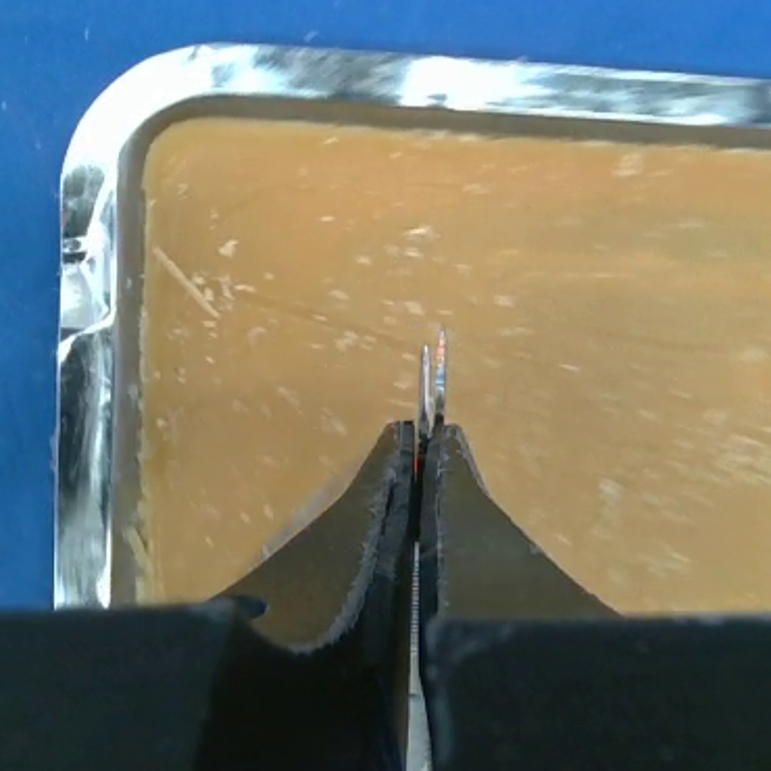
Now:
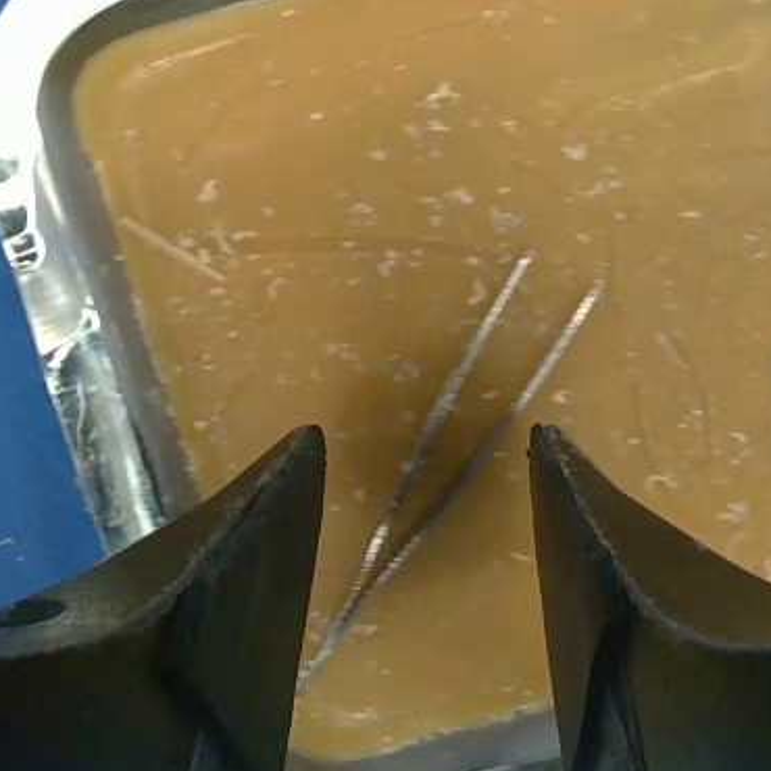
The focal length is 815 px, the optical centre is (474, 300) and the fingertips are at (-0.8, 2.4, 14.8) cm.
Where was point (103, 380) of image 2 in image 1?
[101, 366]
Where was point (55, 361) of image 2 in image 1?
[69, 340]
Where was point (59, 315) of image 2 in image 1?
[83, 307]
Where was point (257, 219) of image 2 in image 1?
[258, 279]
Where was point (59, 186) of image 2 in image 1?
[119, 210]
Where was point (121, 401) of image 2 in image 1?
[109, 386]
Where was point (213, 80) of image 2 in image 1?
[258, 169]
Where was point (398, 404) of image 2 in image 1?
[320, 448]
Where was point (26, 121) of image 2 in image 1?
[112, 156]
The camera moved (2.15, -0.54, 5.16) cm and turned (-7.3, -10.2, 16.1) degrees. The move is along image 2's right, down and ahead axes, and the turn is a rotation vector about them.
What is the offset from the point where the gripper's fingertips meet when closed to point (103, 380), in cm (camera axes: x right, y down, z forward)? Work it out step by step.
Match in image 1: (101, 366)
Lens distortion: small
Corrected for the turn = (101, 366) rotated by (7.3, 10.2, -16.1) degrees = (282, 337)
Parallax in x = 282 − 103 = 179 px
Pixels from centre = 282 − 474 = -192 px
Depth = (focal length × move right − pixels from centre × move ahead) ÷ parallax = (815 × 2.15 − (-192) × 5.16) ÷ 179 = (1752.25 − (-990.72)) ÷ 179 = 2742.97 ÷ 179 = 15.3 cm
Right of the camera = (x − centre x) × depth ÷ focal length = (103 − 474) × 15.3 ÷ 815 = -7.0 cm
Down from the camera = (y − centre y) × depth ÷ focal length = (380 − 300) × 15.3 ÷ 815 = 1.5 cm
From the fingertips = (right, down, depth) − fingertips = (-7.0, 1.5, 15.3) − (-0.8, 2.4, 14.8) = (-6.2, -0.9, 0.5) cm
Between the fingers? no
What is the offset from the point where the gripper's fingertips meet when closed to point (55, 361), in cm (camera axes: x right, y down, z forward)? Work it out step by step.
Match in image 1: (69, 340)
Lens distortion: small
Corrected for the turn = (69, 340) rotated by (7.3, 10.2, -16.1) degrees = (248, 322)
Parallax in x = 248 − 55 = 193 px
Pixels from centre = 248 − 474 = -226 px
Depth = (focal length × move right − pixels from centre × move ahead) ÷ parallax = (815 × 2.15 − (-226) × 5.16) ÷ 193 = (1752.25 − (-1166.16)) ÷ 193 = 2918.41 ÷ 193 = 15.1 cm
Right of the camera = (x − centre x) × depth ÷ focal length = (55 − 474) × 15.1 ÷ 815 = -7.8 cm
Down from the camera = (y − centre y) × depth ÷ focal length = (361 − 300) × 15.1 ÷ 815 = 1.1 cm
From the fingertips = (right, down, depth) − fingertips = (-7.8, 1.1, 15.1) − (-0.8, 2.4, 14.8) = (-7.0, -1.3, 0.3) cm
Between the fingers? no
